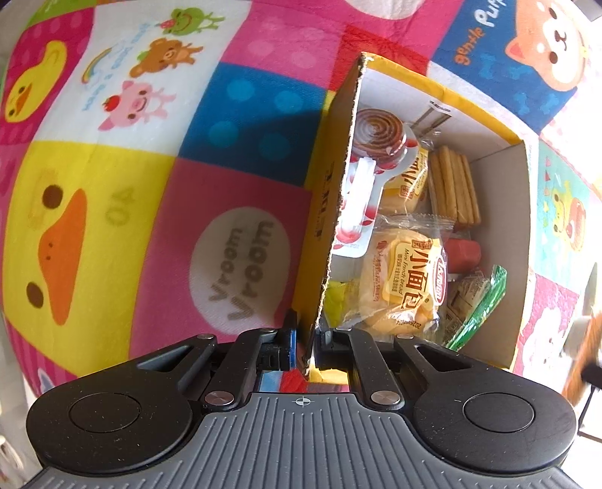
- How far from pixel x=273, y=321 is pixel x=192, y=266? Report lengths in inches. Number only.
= 2.8
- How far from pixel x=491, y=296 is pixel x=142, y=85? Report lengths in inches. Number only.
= 12.9
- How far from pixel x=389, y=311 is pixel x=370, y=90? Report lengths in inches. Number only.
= 5.7
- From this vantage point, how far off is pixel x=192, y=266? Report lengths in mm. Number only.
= 190
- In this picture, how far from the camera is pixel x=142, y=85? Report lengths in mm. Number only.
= 190
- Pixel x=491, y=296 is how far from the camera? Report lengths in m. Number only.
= 0.159
